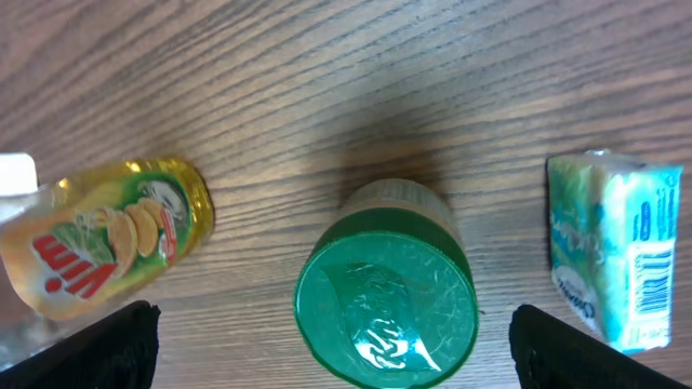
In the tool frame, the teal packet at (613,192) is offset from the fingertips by 10.1 centimeters to the right, 1.7 centimeters up and 4.7 centimeters forward.
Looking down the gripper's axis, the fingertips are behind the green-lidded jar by 2.3 centimeters.
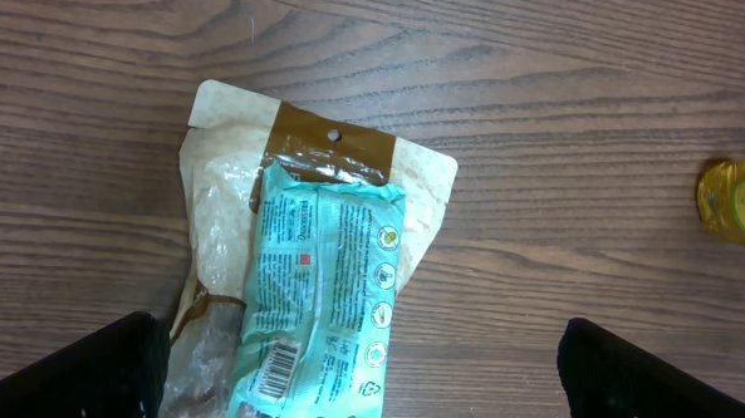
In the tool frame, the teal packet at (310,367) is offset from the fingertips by 2.2 centimeters to the left, 9.1 centimeters down and 7.0 centimeters forward.
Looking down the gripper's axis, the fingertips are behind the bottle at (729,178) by 17.5 centimeters.
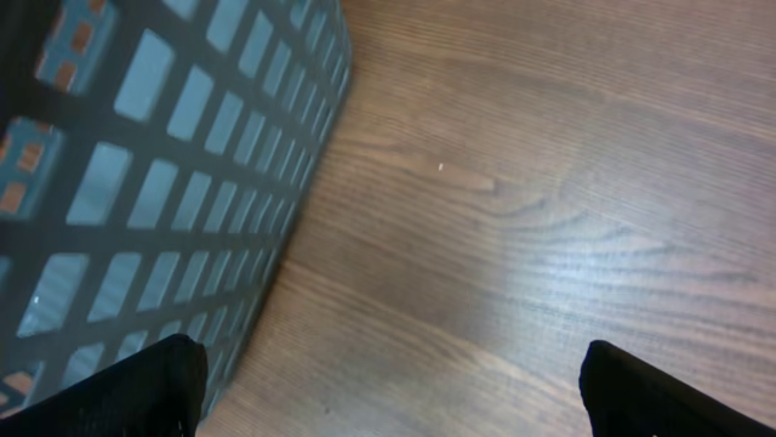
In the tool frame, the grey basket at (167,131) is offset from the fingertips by 7.9 centimeters to the left, 3.8 centimeters up and 7.0 centimeters forward.
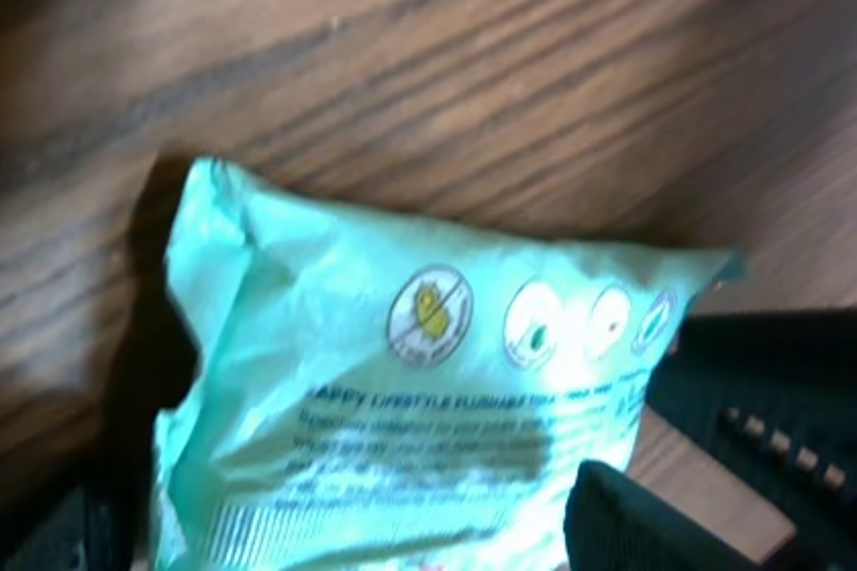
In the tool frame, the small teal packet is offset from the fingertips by 1.4 centimeters to the right, 2.1 centimeters up and 0.3 centimeters forward.
